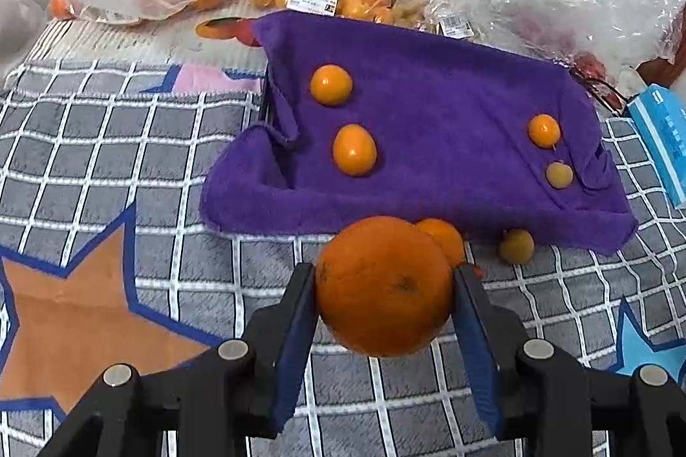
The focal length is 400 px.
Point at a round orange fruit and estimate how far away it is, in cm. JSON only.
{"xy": [453, 239], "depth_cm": 25.2}
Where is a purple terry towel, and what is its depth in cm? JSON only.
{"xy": [446, 108], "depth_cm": 37.5}
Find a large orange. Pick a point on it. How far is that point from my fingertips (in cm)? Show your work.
Where the fingertips would meet: pixel (383, 277), depth ≈ 13.1 cm
Large orange: pixel (381, 277), depth ≈ 10.1 cm
Forward = object depth - fingertip depth = 10.1 - 13.1 = -3.0 cm
Right of the fingertips ≈ 0.0 cm
Down from the fingertips ≈ -0.8 cm
Distance = √(forward² + right² + down²) = √((-3.0)² + 0.0² + (-0.8)²) = 3.1 cm
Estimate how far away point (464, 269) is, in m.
0.111
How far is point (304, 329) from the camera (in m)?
0.094
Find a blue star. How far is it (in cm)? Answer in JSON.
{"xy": [636, 350], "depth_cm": 27.4}
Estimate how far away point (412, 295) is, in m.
0.102
